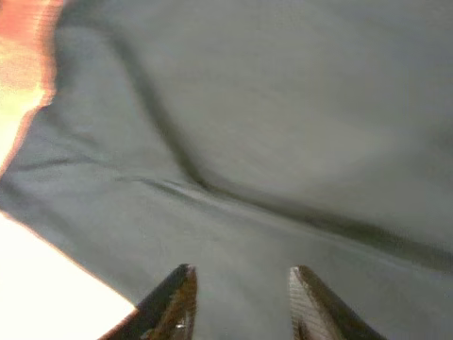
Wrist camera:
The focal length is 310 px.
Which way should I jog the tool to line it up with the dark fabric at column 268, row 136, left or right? right
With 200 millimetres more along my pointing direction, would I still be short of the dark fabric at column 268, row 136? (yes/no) No.
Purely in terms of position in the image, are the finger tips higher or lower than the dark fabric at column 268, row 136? Lower.
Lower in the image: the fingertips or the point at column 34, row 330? The point at column 34, row 330.
